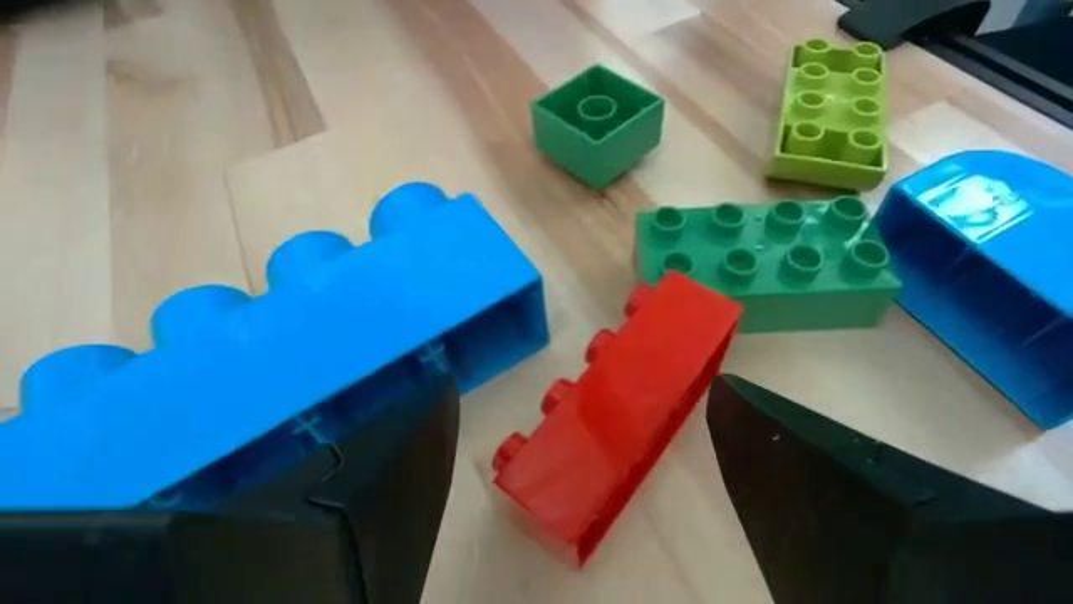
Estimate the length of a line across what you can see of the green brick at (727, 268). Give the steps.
Actual span ≈ 6.4 cm
Edges: (637, 274), (889, 259)
Span in the image = √((889 − 637)² + (274 − 259)²) = 252 px
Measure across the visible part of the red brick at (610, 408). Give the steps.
Actual span ≈ 6.5 cm
Edges: (531, 520), (699, 284)
Span in the image = √((699 − 531)² + (520 − 284)²) = 290 px
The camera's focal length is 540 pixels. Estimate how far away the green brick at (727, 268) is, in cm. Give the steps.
Distance = focal length × actual span ÷ span in the image = 540 × 6.4 ÷ 252 = 13.7 cm
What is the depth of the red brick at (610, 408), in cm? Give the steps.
Distance = focal length × actual span ÷ span in the image = 540 × 6.5 ÷ 290 = 12.1 cm
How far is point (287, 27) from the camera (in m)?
0.274
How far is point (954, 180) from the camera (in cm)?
13.7
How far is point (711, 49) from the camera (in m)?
0.233
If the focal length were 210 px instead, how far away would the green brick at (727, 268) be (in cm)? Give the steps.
Distance = focal length × actual span ÷ span in the image = 210 × 6.4 ÷ 252 = 5.3 cm
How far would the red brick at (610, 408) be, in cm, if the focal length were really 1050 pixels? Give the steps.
Distance = focal length × actual span ÷ span in the image = 1050 × 6.5 ÷ 290 = 23.5 cm
